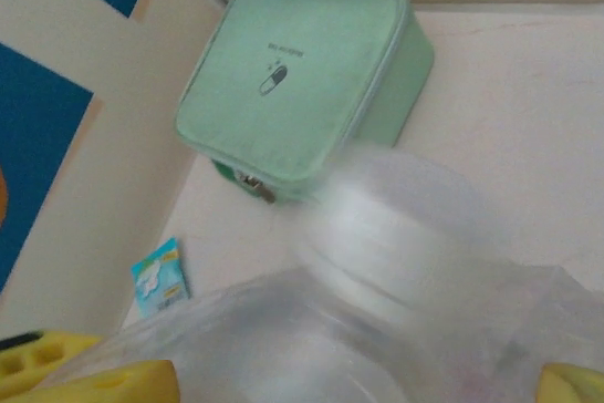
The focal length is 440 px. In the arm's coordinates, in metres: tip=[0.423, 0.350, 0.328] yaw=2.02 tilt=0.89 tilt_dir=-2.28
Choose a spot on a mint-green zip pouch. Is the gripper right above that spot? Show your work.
Mint-green zip pouch: pixel (294, 89)
Going straight down, the gripper lands at: (522, 378)
Offset right in the picture ≈ -0.180 m
Offset up in the picture ≈ 0.279 m
Picture right, in the arm's axes = (cos(yaw), sin(yaw)) = (cos(2.02), sin(2.02)) = (-0.434, 0.901)
Picture up, in the arm's axes = (-sin(yaw), cos(yaw)) = (-0.901, -0.434)
Move = offset right * picture right + offset up * picture up = -0.180 * (-0.434, 0.901) + 0.279 * (-0.901, -0.434) = (-0.173, -0.283) m
Target = tip + move = (0.423, 0.350) + (-0.173, -0.283) = (0.250, 0.067) m
Distance to move = sqrt((-0.173)^2 + (-0.283)^2) = 0.332 m
Lined up (within 0.02 m)? 0.332 >= 0.02, so no
